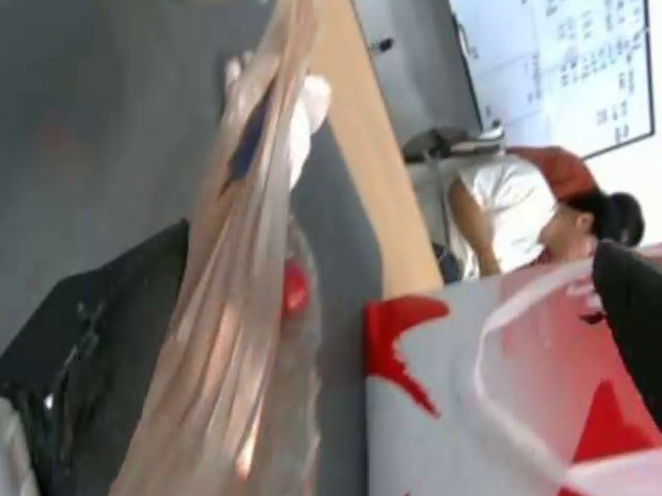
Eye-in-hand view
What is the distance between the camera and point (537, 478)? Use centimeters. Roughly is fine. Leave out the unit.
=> 30
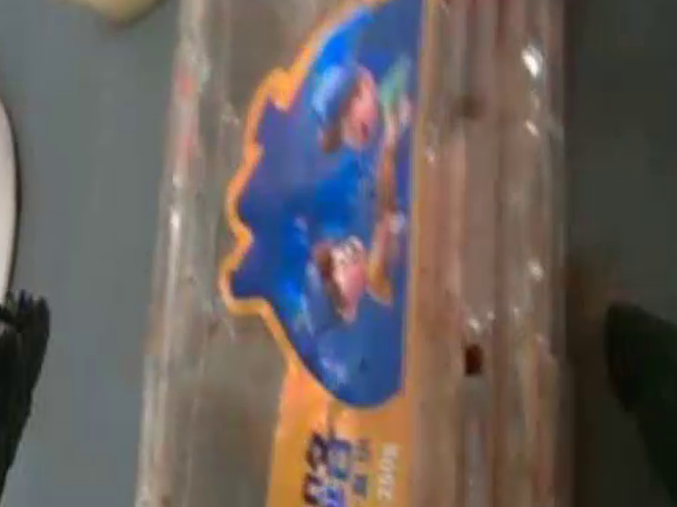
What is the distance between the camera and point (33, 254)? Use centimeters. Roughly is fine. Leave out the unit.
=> 30
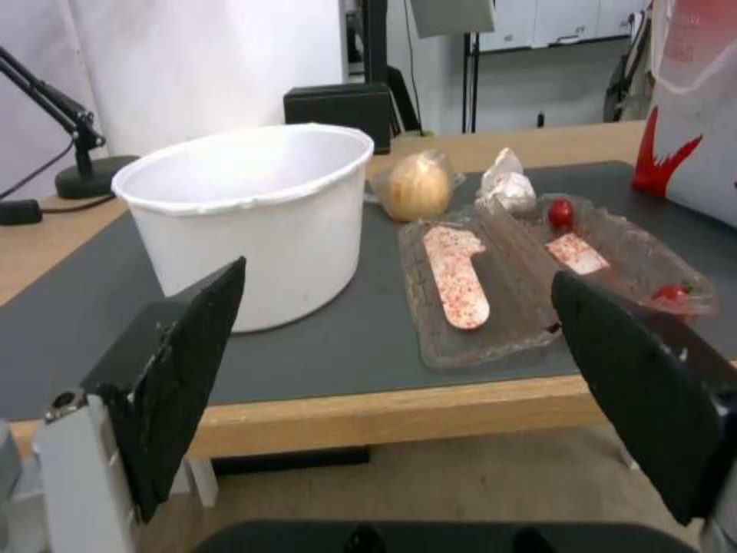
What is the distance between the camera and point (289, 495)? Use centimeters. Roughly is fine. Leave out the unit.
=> 110
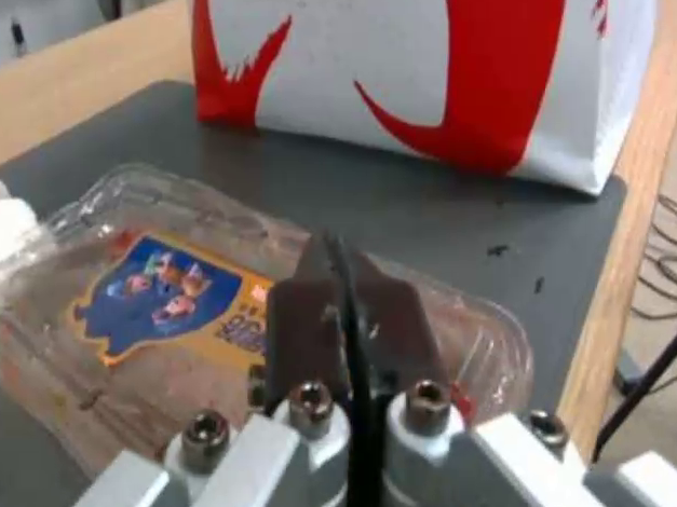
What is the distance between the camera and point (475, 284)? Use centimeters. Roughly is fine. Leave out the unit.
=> 25
